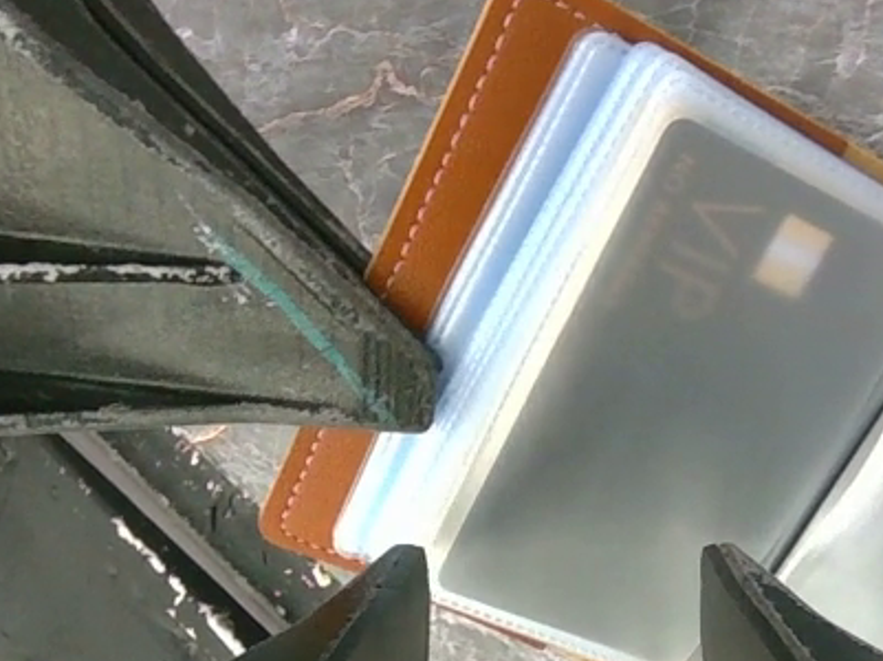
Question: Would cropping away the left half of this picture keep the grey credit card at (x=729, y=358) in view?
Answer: yes

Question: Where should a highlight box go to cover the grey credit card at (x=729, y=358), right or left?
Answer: right

